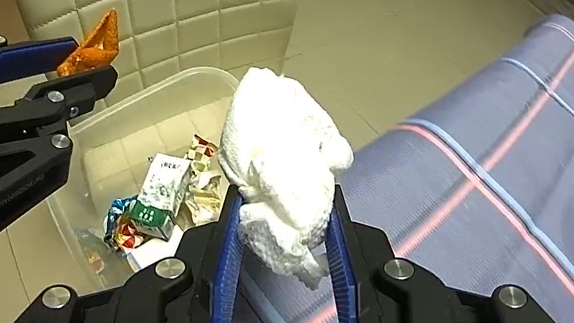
Tell me the distance between the camera and the crumpled white tissue seen at (284, 152). (in centimeters) Answer in JSON.

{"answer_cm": 11.9}

Work out how far the bin seen at (162, 96) is from the camera's viewpoint. (in centimeters) Answer in JSON.

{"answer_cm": 44.7}

From the camera, how far is the peel seen at (95, 51) (centimeters)? Answer in JSON.

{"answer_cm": 17.9}

Not the length, the width: how wide is the crumpled white tissue seen at (284, 152) (centimeters)? Answer in JSON.

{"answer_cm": 3.9}

